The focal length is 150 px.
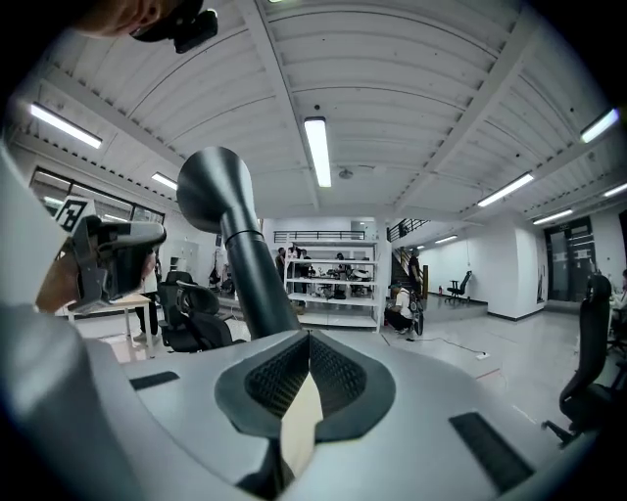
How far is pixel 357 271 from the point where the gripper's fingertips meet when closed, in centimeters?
311.5

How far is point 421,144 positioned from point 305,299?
10.689 ft

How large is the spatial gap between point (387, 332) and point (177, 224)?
607.1 cm

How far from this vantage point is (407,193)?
259.4 centimetres

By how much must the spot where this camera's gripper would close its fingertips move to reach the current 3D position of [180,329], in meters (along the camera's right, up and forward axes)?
(-1.517, -0.820, 1.216)

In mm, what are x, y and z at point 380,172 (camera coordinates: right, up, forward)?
(1011, 1183, 1840)

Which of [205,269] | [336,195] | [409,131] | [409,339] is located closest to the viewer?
[409,131]

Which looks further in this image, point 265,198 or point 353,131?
point 265,198

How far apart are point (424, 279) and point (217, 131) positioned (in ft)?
21.986

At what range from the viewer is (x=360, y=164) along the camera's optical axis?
2.097 metres

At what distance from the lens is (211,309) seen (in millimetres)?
652

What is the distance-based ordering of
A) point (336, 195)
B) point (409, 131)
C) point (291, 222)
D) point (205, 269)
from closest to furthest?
point (409, 131)
point (336, 195)
point (205, 269)
point (291, 222)

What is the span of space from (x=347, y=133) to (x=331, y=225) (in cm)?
462.4

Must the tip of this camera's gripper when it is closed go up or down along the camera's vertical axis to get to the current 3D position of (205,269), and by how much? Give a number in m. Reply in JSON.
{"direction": "down", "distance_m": 0.399}

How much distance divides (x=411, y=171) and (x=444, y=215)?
224.6 centimetres

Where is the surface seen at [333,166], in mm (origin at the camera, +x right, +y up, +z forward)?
(393, 1458, 2208)

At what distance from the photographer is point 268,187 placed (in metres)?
2.882

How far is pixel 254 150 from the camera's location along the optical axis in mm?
1833

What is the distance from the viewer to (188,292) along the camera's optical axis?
0.649 metres

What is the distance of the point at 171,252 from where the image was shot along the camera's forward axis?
300.1cm

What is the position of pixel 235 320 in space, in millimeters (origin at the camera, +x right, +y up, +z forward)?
(-1700, -1494, 3067)

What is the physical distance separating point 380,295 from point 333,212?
2.237 m

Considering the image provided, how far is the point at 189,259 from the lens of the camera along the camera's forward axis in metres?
3.490

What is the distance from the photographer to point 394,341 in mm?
2354

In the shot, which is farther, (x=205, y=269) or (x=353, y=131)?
(x=205, y=269)

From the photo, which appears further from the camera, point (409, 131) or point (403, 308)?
point (403, 308)

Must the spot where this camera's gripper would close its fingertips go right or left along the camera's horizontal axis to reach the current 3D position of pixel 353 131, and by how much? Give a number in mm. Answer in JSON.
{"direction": "right", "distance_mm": 547}
